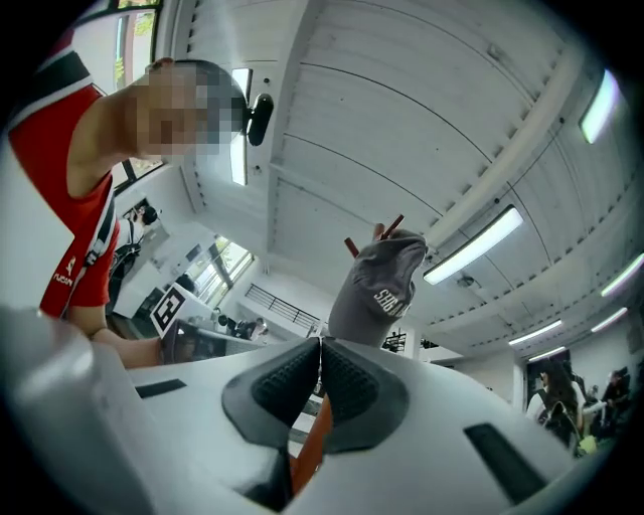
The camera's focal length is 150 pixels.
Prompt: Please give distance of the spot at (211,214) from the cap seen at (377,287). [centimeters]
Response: approximately 394.5 cm

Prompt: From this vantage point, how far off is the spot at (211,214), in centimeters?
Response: approximately 297.8 cm

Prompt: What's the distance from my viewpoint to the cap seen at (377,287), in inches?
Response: approximately 9.1 in

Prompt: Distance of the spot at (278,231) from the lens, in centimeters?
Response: approximately 256.2 cm

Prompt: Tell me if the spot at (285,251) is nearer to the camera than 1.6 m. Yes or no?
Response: no

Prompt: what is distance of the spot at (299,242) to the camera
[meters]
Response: approximately 2.558 m

